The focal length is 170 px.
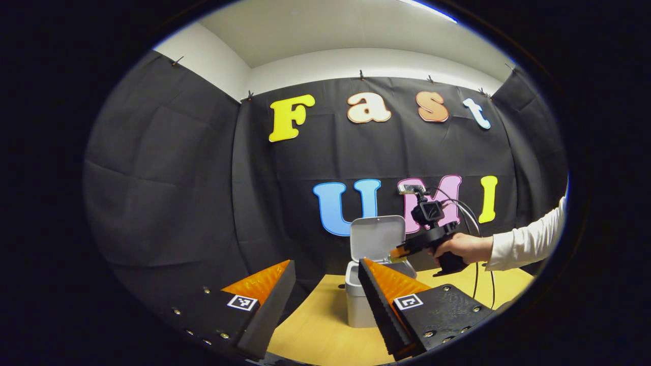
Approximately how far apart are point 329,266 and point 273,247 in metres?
0.33

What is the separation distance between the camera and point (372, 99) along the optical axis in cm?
78.1

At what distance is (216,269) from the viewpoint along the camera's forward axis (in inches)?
21.59

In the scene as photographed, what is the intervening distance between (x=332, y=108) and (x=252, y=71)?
106.9 cm

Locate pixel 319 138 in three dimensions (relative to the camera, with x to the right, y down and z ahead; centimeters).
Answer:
(-2.8, -28.4, 81.2)

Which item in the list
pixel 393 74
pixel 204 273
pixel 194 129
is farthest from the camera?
pixel 393 74

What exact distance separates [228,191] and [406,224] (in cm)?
92.6

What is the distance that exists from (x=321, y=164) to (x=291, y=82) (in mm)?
758

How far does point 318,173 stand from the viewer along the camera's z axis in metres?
0.80

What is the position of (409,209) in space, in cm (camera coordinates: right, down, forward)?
(40.5, 12.7, 70.4)

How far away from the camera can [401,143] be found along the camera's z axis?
735 mm

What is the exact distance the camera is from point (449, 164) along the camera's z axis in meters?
0.66

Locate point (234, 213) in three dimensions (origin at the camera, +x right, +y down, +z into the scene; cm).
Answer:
(-48.1, 16.4, 75.6)

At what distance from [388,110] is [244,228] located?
1067 mm

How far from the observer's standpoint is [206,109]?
0.60m

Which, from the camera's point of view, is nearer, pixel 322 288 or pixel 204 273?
pixel 204 273

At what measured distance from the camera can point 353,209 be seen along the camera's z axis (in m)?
0.75

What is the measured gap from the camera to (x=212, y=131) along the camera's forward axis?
66.2 centimetres

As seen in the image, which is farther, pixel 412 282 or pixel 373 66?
pixel 373 66

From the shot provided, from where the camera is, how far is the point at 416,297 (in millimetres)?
61

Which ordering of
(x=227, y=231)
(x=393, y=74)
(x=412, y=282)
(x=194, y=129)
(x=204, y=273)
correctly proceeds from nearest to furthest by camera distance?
(x=412, y=282)
(x=204, y=273)
(x=194, y=129)
(x=227, y=231)
(x=393, y=74)

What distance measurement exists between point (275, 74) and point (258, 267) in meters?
1.55
